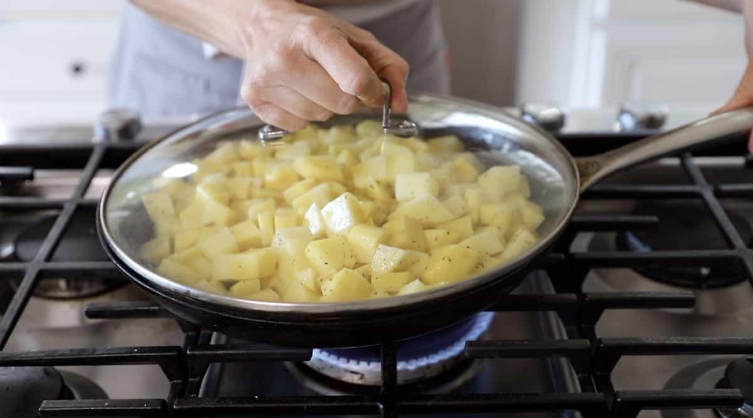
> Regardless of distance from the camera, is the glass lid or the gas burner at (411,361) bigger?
glass lid
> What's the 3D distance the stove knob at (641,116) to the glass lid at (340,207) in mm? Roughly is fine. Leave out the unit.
349
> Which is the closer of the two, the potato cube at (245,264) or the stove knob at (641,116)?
potato cube
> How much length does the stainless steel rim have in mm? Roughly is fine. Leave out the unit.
268
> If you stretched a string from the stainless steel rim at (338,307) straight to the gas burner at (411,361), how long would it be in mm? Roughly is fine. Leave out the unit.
117
